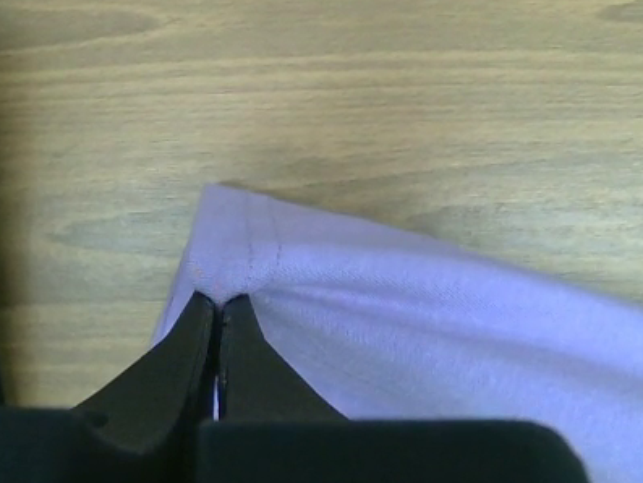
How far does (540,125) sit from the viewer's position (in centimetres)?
21.5

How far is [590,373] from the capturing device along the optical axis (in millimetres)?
223

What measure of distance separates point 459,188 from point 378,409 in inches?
3.08

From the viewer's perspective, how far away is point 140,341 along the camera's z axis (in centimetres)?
21.2

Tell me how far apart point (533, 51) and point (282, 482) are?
209 millimetres

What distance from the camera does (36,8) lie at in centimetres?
20.3

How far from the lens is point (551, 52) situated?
21.4 centimetres

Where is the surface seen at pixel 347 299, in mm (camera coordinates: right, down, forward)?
(8, 19, 217)

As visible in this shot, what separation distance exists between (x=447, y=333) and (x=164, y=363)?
0.143 metres

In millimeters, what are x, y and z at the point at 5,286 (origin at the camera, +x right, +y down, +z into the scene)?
(-108, 16, 208)

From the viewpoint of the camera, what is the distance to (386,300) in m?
0.217

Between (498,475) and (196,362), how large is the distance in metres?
0.069

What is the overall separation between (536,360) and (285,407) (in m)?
0.163

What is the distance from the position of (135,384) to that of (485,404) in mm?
158

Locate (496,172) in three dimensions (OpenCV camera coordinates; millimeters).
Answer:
(57, -23, 215)

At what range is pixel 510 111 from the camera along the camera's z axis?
21.4 cm

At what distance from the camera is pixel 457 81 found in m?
0.212

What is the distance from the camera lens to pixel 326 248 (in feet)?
0.695
